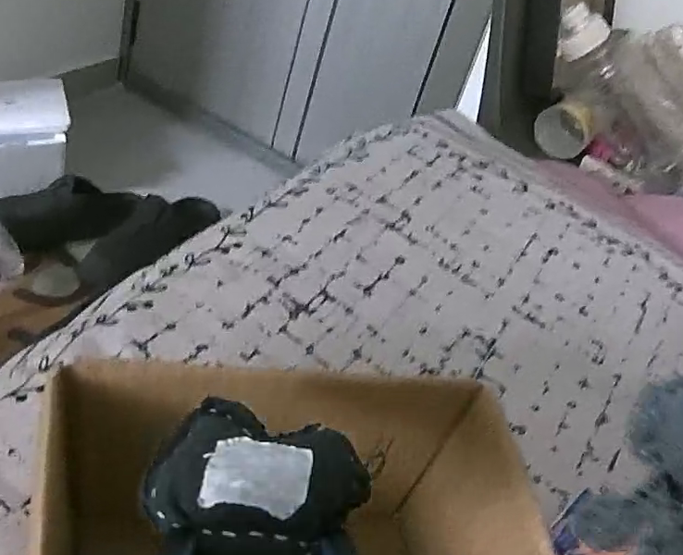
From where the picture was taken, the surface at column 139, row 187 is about 125.6 cm away.
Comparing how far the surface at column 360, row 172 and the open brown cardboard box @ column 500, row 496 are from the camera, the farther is the surface at column 360, row 172.
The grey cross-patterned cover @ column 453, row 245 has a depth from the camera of 47.4 cm.
